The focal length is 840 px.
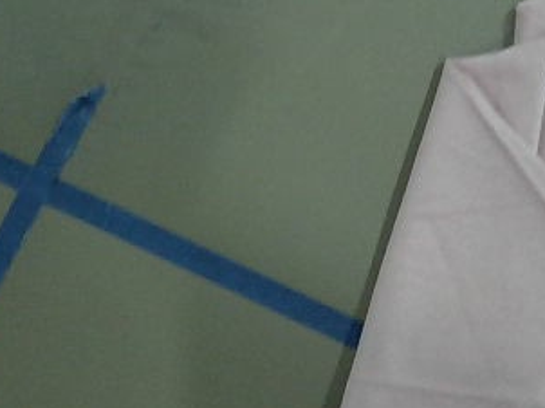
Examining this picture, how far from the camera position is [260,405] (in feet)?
0.985

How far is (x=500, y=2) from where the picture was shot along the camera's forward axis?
0.338m

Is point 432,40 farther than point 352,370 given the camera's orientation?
Yes

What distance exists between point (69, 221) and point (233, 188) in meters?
0.060

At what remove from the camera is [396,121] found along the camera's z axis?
0.324 m

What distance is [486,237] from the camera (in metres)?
0.318

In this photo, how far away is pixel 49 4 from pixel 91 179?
69 mm

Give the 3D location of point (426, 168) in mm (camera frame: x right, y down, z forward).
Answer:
(60, -14, 321)

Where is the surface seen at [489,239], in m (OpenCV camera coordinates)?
(0.083, 0.014, 0.318)

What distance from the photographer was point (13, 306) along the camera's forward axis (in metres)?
0.298

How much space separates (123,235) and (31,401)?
0.064m

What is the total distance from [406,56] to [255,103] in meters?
0.064

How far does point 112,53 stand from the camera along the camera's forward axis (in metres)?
0.318

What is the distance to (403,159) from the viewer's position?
1.056 ft

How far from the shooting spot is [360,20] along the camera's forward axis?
1.085 ft

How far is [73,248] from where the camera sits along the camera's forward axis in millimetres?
304

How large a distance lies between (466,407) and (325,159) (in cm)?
10.5

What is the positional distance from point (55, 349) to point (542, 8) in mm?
231

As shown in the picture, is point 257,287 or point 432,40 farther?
point 432,40

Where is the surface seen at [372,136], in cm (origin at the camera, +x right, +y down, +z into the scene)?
(3.9, -2.6, 32.2)
